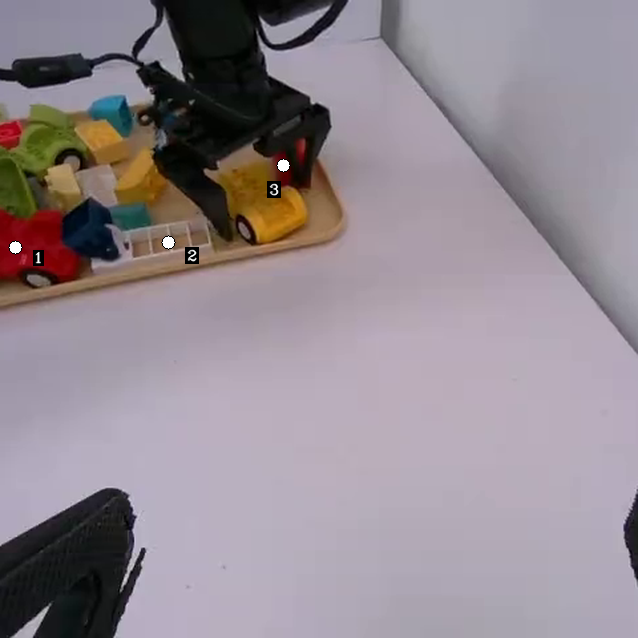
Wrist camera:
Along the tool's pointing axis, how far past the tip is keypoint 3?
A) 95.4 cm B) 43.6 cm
B)
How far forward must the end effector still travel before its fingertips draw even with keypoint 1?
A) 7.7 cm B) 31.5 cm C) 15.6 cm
B)
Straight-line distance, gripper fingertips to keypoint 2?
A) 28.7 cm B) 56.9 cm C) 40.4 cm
C)
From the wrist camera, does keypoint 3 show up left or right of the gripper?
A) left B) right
A)
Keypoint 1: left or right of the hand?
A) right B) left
B)
